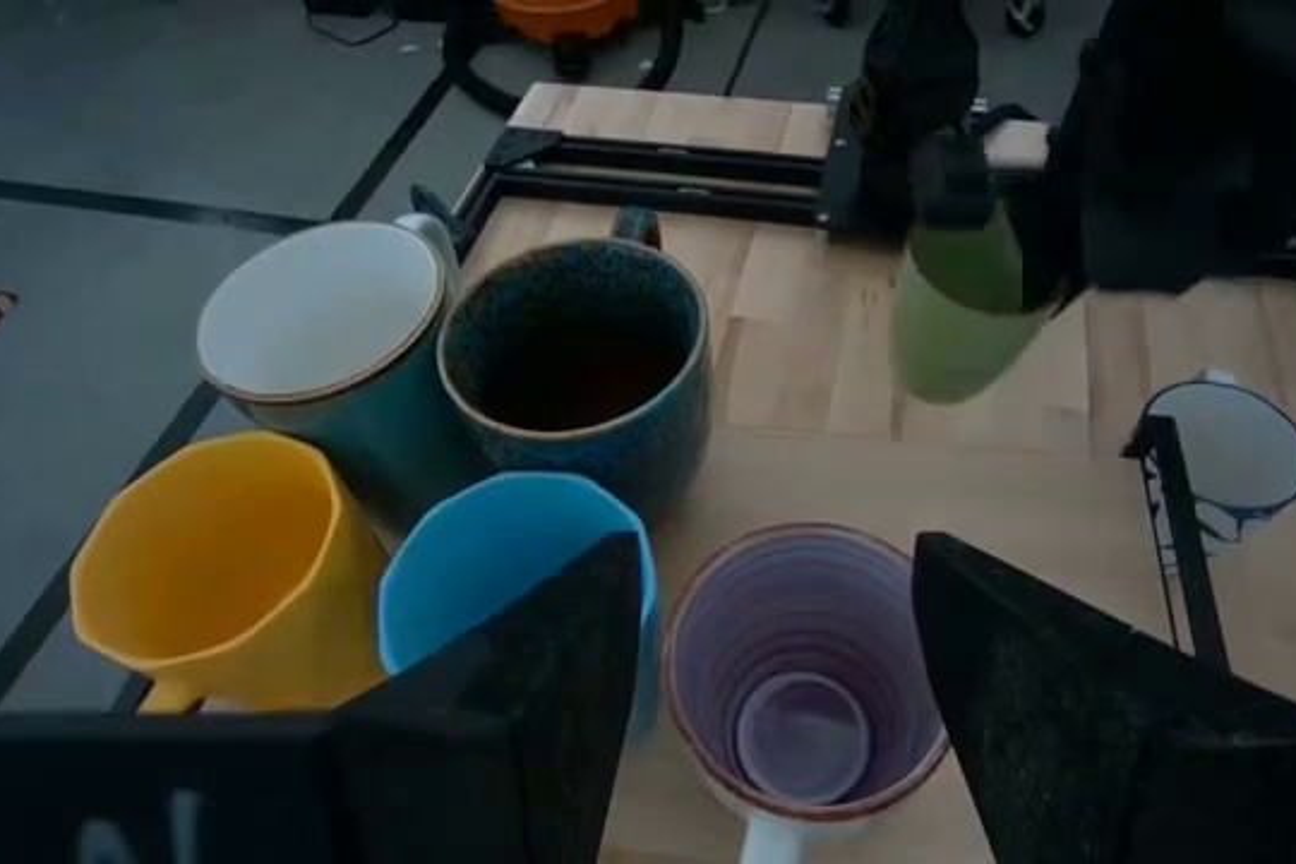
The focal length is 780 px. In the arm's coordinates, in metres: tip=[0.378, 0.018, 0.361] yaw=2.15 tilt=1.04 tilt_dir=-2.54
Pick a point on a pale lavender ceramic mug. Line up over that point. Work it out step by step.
Pale lavender ceramic mug: at (807, 723)
Spot straight below the gripper: (782, 803)
Error right in the image ≈ 0.013 m
Error up in the image ≈ 0.048 m
Image right, in the arm's axes = (cos(yaw), sin(yaw)) = (cos(2.15), sin(2.15)) = (-0.547, 0.837)
Image up, in the arm's axes = (-sin(yaw), cos(yaw)) = (-0.837, -0.547)
Move = error right × image right + error up × image up = 0.013 × (-0.547, 0.837) + 0.048 × (-0.837, -0.547) = (-0.047, -0.015) m
New position = tip + move = (0.378, 0.018) + (-0.047, -0.015) = (0.331, 0.003) m
Length of the move = √((-0.047)² + (-0.015)²) = 0.049 m
Already lined up (within 0.02 m)? 0.049 ≥ 0.02, so no
